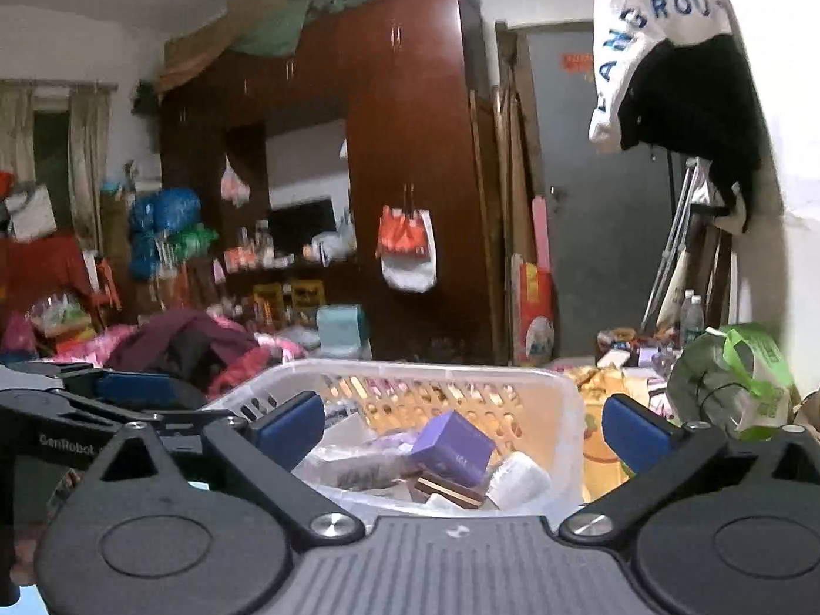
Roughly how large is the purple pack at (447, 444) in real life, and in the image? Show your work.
Actual span: about 5.6 cm
Edges: (421, 431), (488, 464)
Apparent span = sqrt((488 - 421)^2 + (464 - 431)^2) = 75 px
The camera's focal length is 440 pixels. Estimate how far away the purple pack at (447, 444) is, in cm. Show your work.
Depth = focal length * actual span / apparent span = 440 * 5.6 / 75 = 32.9 cm
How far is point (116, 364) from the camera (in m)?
0.993
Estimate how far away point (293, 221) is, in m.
2.962
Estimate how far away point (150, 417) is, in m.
0.156
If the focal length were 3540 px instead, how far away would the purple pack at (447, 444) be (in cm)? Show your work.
Depth = focal length * actual span / apparent span = 3540 * 5.6 / 75 = 264.3 cm
